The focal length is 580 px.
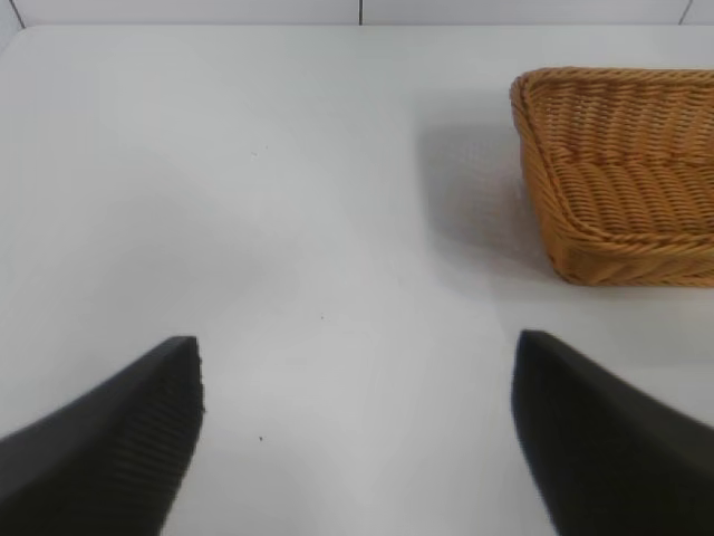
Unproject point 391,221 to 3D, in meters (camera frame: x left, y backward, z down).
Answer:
(-0.022, -0.471, -0.026)

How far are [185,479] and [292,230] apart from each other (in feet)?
0.656

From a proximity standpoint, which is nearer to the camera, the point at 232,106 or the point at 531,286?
the point at 531,286

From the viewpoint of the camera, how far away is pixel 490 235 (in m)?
0.464

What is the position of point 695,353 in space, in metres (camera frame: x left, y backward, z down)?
(-0.229, -0.402, 0.069)

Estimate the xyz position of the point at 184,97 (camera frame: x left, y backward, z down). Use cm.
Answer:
(17.6, -56.8, -15.2)

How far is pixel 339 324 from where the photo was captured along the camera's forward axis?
0.407 metres

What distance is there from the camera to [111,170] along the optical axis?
498 mm

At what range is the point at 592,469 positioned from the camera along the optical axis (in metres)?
0.089

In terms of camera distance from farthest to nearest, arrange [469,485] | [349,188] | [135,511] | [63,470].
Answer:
[349,188]
[469,485]
[135,511]
[63,470]

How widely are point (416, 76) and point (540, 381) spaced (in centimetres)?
53.7

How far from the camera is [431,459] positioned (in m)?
0.349

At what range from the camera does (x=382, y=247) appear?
0.453m

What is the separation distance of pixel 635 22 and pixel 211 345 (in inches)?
24.32

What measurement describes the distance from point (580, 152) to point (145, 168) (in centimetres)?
38.4

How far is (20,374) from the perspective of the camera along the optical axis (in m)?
0.375

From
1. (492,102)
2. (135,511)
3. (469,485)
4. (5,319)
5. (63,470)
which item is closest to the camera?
(63,470)

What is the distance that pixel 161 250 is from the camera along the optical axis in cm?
44.3

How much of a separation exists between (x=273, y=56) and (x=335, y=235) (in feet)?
0.868

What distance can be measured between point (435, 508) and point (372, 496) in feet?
0.121

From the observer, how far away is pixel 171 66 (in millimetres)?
601

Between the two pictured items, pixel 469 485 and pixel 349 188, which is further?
pixel 349 188

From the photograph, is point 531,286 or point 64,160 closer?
point 531,286
